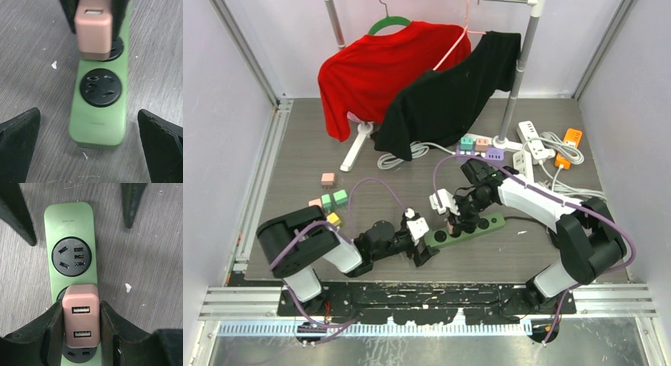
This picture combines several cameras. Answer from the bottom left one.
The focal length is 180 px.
Input: What is the separation between the fingertips and the green power strip at (68, 223)? Report lengths in cm. Number only.
Output: 7.2
